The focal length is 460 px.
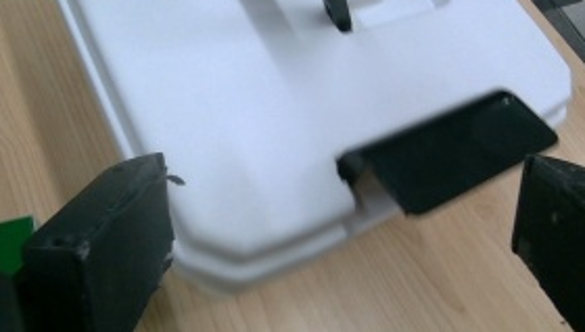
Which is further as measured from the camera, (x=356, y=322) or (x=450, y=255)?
(x=450, y=255)

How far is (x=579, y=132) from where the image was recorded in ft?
1.205

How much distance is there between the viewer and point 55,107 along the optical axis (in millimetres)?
291

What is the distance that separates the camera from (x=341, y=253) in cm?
28.6

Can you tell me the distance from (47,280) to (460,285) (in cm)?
27.5

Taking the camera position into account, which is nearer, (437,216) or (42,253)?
(42,253)

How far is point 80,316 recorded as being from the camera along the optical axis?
6.6cm

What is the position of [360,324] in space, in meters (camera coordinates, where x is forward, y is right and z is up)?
(0.270, 0.040, -0.094)

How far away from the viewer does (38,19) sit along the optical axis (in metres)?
0.316

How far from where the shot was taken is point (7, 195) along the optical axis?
0.864 feet

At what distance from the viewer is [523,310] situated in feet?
0.960

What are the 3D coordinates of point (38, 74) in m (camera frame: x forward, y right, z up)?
(0.299, -0.165, 0.060)

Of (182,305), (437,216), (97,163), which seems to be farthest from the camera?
(437,216)

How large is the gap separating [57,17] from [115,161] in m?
0.121

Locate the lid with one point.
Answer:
[262,69]

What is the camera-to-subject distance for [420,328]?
0.902ft

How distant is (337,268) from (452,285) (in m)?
0.077
